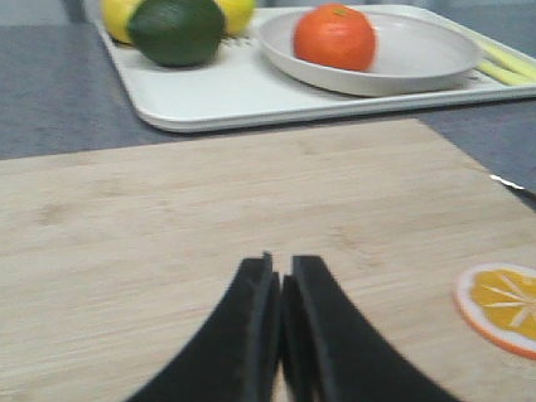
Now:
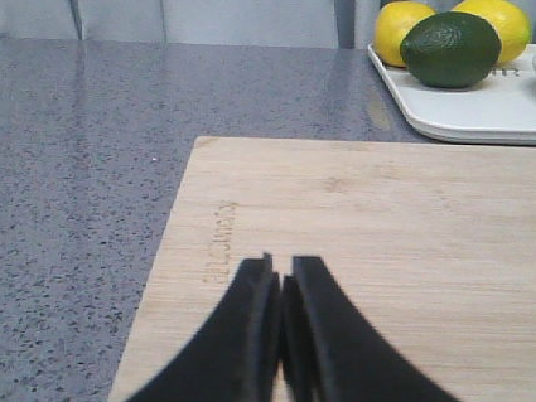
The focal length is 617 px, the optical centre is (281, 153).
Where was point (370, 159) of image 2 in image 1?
[93, 174]
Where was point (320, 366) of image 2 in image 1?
on the gripper
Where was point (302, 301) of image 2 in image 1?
on the gripper
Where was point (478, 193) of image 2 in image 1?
[202, 198]
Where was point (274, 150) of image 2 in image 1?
out of view
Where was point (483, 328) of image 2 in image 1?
hidden
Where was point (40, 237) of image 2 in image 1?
out of view
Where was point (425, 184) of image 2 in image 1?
[150, 196]
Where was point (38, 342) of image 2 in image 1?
out of view
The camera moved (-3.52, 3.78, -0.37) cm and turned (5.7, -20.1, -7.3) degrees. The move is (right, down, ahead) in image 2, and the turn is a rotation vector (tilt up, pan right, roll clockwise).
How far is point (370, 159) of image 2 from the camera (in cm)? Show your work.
Same point in image 1: (93, 174)
Lens distortion: small
Without the rotation = (93, 174) rotated by (-5.7, 20.1, 7.3) degrees = (309, 224)
Parallax in y = 224 - 159 = 65 px
Pixels from centre = 224 - 153 = 71 px
Depth = (focal length · move down - pixels from centre · move ahead) / parallax = (617 · 3.78 - 71 · (-0.37)) / 65 = (2332.26 - (-26.27)) / 65 = 2358.53 / 65 = 36.3 cm
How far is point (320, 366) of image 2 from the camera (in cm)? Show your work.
Same point in image 1: it moves with the camera, so can't triangulate
Estimated depth ≈ 8.0 cm
